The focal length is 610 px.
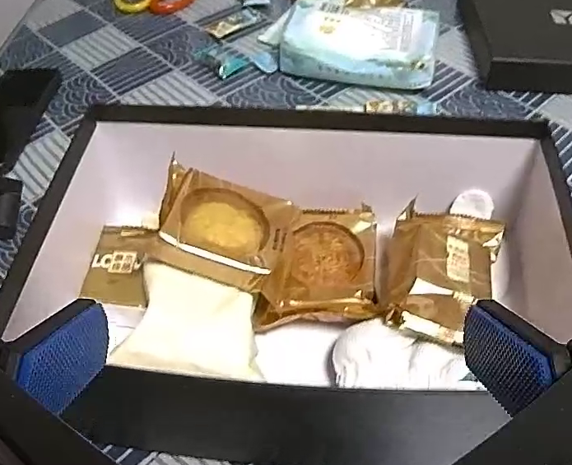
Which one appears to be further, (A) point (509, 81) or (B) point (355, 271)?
(A) point (509, 81)

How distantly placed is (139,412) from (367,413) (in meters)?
0.12

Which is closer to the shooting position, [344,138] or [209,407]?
[209,407]

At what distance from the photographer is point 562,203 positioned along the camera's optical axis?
346 mm

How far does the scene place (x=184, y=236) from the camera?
37.5cm

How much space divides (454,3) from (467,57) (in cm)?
12.3

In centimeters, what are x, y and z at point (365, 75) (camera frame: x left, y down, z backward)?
(-7.7, -15.1, -58.1)

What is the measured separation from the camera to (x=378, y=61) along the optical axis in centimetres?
57.5

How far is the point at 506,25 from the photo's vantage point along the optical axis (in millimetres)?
606

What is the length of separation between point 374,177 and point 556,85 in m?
0.29

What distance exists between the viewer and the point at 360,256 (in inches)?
16.51

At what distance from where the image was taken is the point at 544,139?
38.6 centimetres

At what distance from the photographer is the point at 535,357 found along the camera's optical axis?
0.10 metres

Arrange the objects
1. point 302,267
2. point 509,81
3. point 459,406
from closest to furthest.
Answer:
point 459,406 < point 302,267 < point 509,81

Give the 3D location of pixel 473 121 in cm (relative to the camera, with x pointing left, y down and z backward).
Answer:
(-12.4, -7.2, -39.0)

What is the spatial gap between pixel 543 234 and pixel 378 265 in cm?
11.4

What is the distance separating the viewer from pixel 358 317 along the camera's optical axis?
1.290 feet

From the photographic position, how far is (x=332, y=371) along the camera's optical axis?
39.1 centimetres

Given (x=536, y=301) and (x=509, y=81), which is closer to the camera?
(x=536, y=301)

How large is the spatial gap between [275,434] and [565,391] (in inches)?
9.90

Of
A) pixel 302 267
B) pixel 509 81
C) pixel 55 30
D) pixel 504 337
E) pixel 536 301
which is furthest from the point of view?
pixel 55 30

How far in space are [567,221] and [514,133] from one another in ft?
0.27

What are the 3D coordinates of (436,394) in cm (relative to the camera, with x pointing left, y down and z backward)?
(-6.6, 7.3, -26.2)
